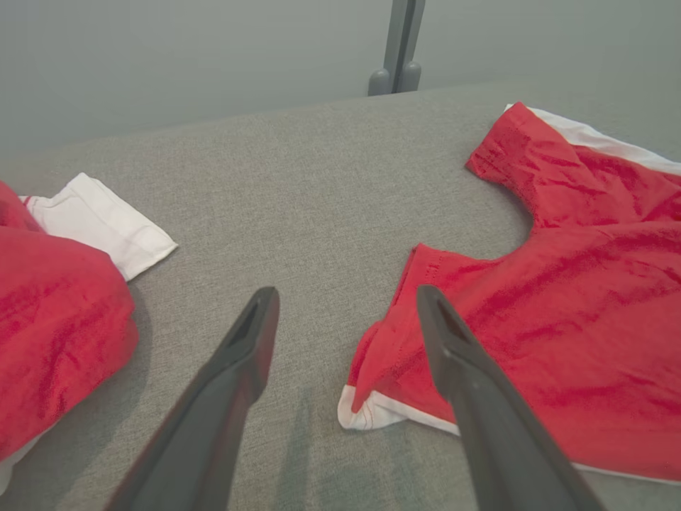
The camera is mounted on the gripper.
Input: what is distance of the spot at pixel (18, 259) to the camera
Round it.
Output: 19 centimetres.
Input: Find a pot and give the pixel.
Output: Not in view.
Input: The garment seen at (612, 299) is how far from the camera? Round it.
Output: 23 centimetres.
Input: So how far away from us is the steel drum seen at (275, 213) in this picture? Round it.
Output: No steel drum visible.
